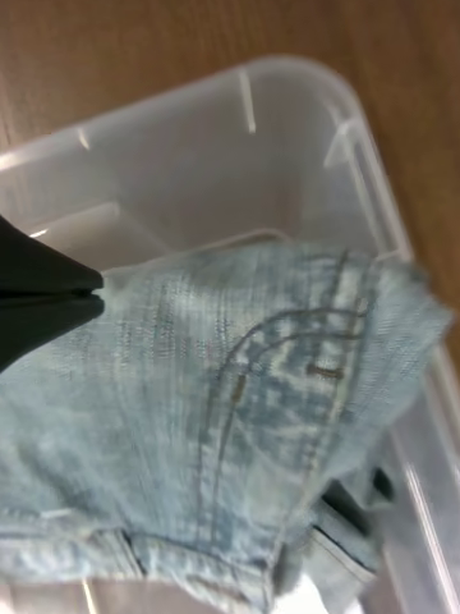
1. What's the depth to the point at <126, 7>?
29.4cm or so.
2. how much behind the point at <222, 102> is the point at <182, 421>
About 2.3cm further away.
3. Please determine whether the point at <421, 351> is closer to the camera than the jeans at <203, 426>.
yes
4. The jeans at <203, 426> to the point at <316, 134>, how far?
Close to 11.9cm.
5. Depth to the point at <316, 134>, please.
Maybe 14.3cm.
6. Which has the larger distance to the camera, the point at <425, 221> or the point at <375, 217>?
It would be the point at <425, 221>.
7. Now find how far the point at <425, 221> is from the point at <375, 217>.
That's roughly 15.3cm.
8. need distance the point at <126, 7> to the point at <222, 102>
Approximately 21.5cm.
